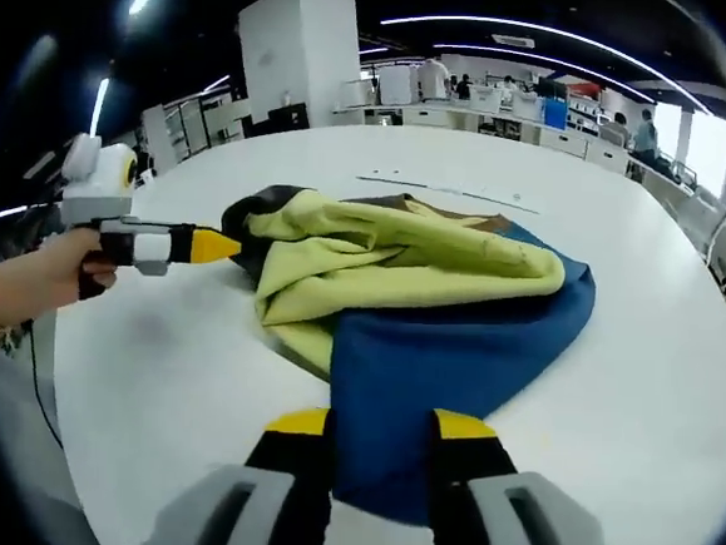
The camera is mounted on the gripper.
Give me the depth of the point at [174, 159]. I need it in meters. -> Approximately 4.72 m
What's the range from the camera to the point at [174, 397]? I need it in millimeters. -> Approximately 139 mm
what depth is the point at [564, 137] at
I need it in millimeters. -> Approximately 1353 mm
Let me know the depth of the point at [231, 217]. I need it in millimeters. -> Approximately 235 mm
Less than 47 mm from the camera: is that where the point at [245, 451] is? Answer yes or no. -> No
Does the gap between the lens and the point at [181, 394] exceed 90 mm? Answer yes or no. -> Yes
